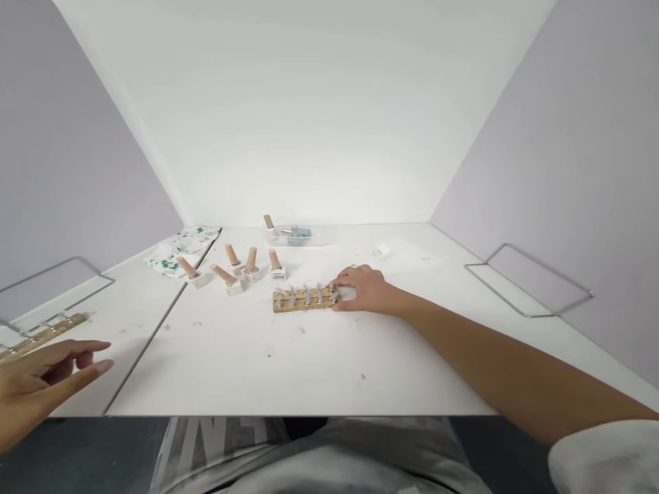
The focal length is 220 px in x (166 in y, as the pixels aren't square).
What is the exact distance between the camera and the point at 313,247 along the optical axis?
0.507 metres

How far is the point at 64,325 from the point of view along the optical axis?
0.277m

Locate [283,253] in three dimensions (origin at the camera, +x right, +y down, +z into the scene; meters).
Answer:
(-0.109, 0.020, 0.485)

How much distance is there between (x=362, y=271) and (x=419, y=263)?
0.146m

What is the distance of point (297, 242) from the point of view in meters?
0.499

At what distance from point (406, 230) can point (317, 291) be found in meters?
0.358

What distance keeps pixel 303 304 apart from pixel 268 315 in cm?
6.1

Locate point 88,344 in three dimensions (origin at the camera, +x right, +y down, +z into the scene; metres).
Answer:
(-0.264, 0.142, 0.199)

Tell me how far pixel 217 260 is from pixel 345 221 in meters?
0.360

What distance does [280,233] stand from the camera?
0.557 metres

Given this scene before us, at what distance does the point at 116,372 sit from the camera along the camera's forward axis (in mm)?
239

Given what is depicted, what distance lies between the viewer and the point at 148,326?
0.298m

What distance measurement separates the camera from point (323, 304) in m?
0.361

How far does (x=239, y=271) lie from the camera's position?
40.1cm

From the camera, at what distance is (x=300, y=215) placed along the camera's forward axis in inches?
23.14

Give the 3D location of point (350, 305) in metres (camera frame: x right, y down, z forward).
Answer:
(0.029, 0.119, 0.342)
